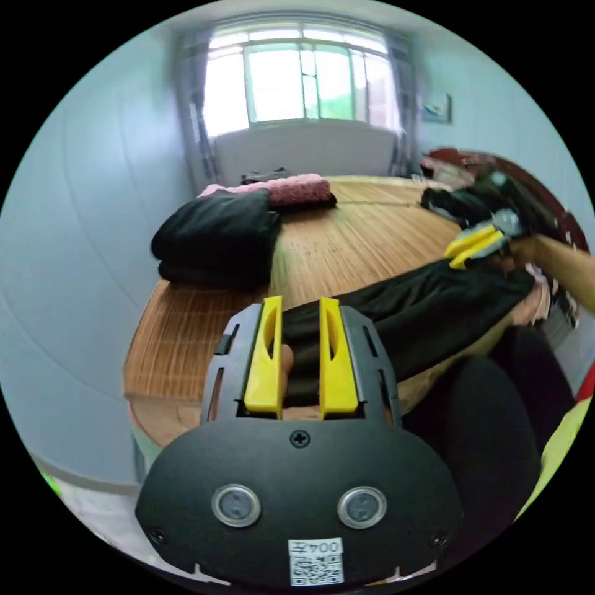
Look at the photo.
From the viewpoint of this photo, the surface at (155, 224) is 111.4 cm away.
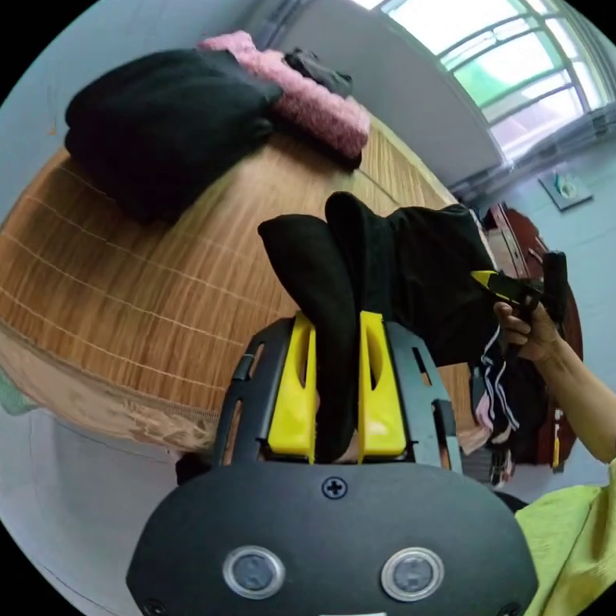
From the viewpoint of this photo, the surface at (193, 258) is 31.0 cm away.
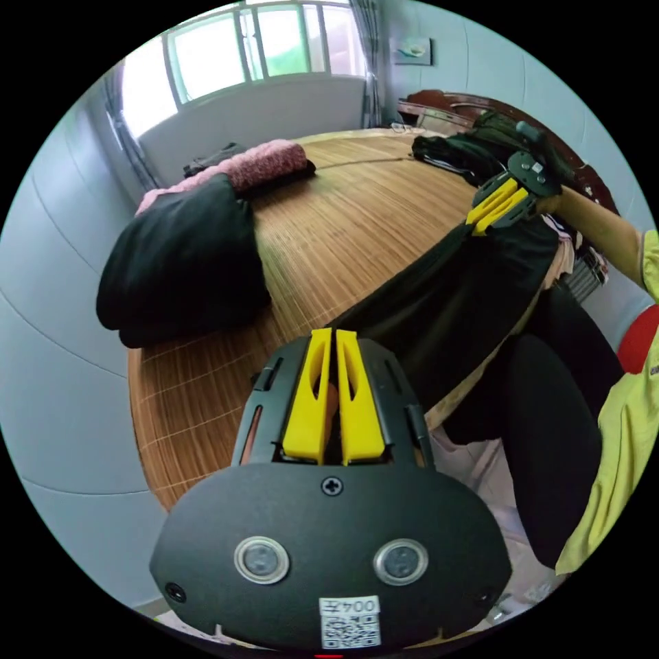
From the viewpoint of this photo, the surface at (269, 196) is 48.7 cm away.
